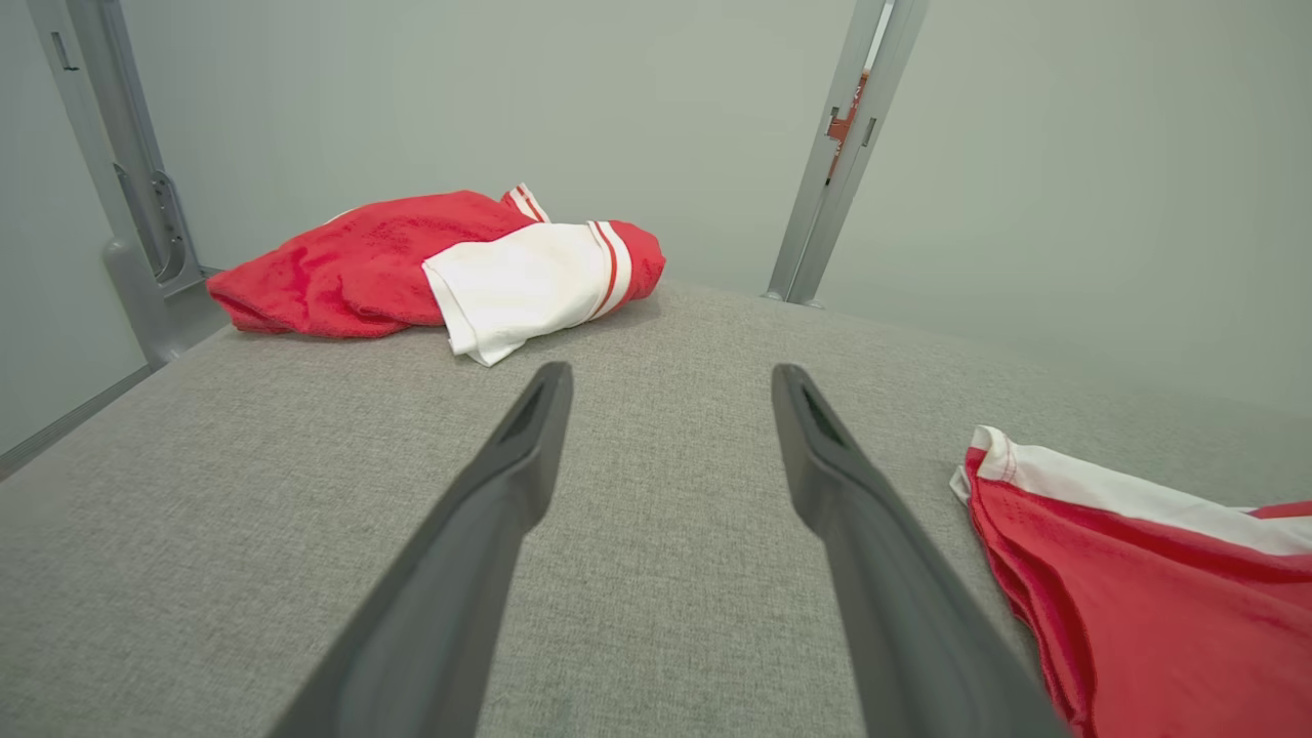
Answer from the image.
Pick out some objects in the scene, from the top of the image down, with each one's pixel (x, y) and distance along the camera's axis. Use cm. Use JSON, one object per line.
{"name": "red and white cloth", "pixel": [361, 273], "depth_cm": 30.6}
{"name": "red and white cloth", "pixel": [539, 279], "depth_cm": 31.9}

